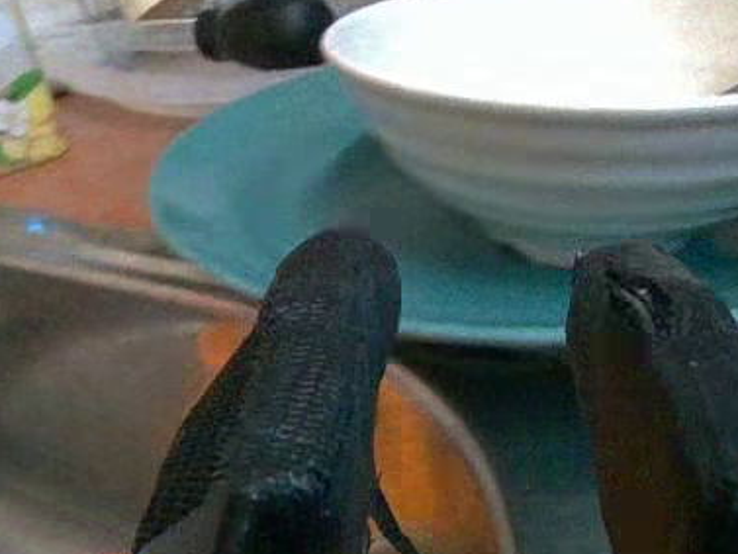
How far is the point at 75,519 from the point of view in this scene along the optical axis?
1.202ft

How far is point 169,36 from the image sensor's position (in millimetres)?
466

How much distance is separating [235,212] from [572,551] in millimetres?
137

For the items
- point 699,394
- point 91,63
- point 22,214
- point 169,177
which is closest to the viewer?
point 699,394

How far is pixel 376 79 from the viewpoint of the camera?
0.182 meters

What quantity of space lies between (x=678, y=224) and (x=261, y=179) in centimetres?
13.7

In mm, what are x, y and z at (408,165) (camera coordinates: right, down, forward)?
(10, -30, 206)

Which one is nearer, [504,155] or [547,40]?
[504,155]

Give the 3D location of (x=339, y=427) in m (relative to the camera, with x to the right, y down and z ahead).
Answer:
(-0.002, 0.012, 0.067)

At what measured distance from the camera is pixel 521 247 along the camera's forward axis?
216 mm

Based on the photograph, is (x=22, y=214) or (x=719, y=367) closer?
(x=719, y=367)

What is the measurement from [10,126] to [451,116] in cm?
29.3

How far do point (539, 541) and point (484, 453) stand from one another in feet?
0.087

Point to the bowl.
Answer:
[598,98]

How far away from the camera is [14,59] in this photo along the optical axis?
381 millimetres

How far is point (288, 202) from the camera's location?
0.259 meters

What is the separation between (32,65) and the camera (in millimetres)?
390

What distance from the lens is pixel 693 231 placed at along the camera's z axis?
0.636 ft
